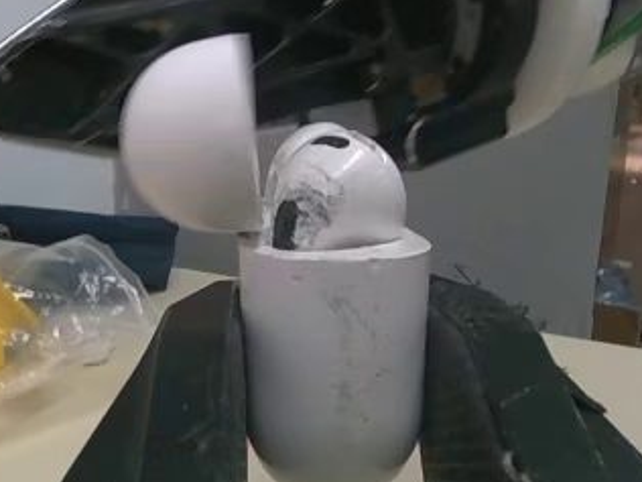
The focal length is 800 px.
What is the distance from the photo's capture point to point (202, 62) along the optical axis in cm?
8.5

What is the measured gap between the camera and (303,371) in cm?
8.2

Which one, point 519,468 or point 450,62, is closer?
point 519,468

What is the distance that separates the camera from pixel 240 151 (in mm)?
84

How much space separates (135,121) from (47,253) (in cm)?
42.4

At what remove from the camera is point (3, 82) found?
0.11 metres

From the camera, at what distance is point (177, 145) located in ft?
0.27

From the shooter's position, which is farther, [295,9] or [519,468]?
[295,9]

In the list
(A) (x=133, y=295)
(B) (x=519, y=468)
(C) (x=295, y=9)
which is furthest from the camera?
(A) (x=133, y=295)

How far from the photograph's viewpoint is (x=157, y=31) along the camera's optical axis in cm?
11.5

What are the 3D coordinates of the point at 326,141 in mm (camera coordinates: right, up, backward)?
(0, 10, -83)

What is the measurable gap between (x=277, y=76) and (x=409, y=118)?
1.12 inches

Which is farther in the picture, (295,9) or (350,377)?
(295,9)

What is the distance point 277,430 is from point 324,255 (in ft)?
0.07

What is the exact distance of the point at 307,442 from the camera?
84 millimetres

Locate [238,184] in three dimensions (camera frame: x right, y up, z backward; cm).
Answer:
(-0.9, 0.6, -8.4)

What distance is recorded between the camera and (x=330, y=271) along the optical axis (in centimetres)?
7.8

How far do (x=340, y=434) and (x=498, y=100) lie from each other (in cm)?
9.1

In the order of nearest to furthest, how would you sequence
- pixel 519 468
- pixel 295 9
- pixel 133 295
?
pixel 519 468, pixel 295 9, pixel 133 295

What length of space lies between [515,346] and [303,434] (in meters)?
0.02

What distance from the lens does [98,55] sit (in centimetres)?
10.9

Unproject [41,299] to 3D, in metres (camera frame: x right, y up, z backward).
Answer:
(-0.170, -0.036, -0.475)
